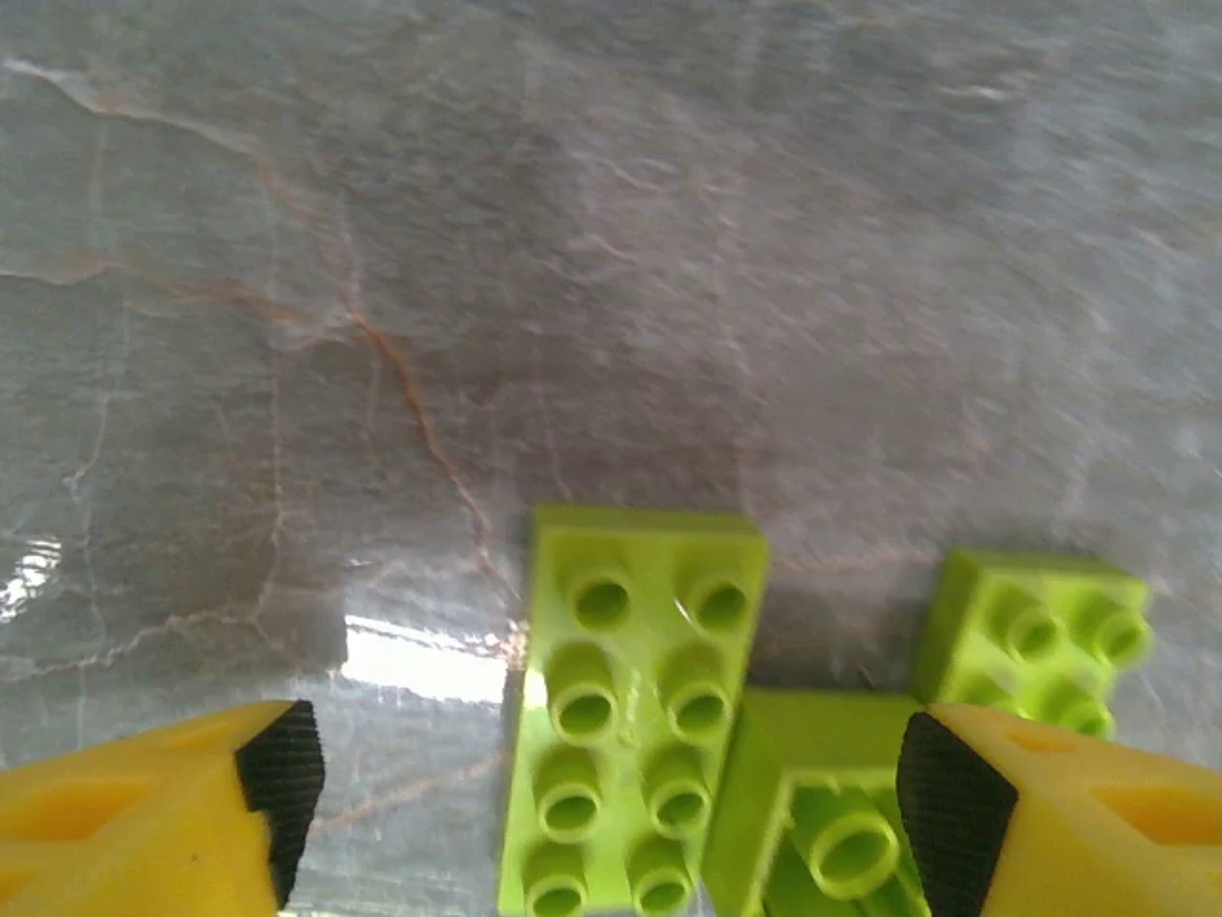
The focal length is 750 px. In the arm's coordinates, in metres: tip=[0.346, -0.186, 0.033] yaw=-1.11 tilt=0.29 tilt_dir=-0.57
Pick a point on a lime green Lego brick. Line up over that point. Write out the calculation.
Lime green Lego brick: at (642, 593)
Where the gripper would land: (599, 708)
Offset right in the picture ~ 0.007 m
Offset up in the picture ~ 0.014 m
Picture right, in the arm's axes = (cos(yaw), sin(yaw)) = (cos(-1.11), sin(-1.11)) = (0.445, -0.896)
Picture up, in the arm's axes = (-sin(yaw), cos(yaw)) = (0.896, 0.445)
Move = offset right * picture right + offset up * picture up = 0.007 * (0.445, -0.896) + 0.014 * (0.896, 0.445) = (0.016, 0.000) m
New position = tip + move = (0.346, -0.186) + (0.016, 0.000) = (0.362, -0.186) m
Length of the move = sqrt(0.016**2 + 0.000**2) = 0.016 m
Lined up before the move (within 0.02 m)? 0.016 < 0.02, so yes
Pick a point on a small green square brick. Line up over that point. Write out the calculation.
Small green square brick: at (808, 841)
Where the gripper would land: (599, 708)
Offset right in the picture ~ 0.028 m
Offset up in the picture ~ -0.022 m
Picture right, in the arm's axes = (cos(yaw), sin(yaw)) = (cos(-1.11), sin(-1.11)) = (0.445, -0.896)
Picture up, in the arm's axes = (-sin(yaw), cos(yaw)) = (0.896, 0.445)
Move = offset right * picture right + offset up * picture up = 0.028 * (0.445, -0.896) + (-0.022) * (0.896, 0.445) = (-0.007, -0.035) m
New position = tip + move = (0.346, -0.186) + (-0.007, -0.035) = (0.339, -0.221) m
Length of the move = sqrt((-0.007)**2 + (-0.035)**2) = 0.036 m
Lined up before the move (within 0.02 m)? 0.036 >= 0.02, so no
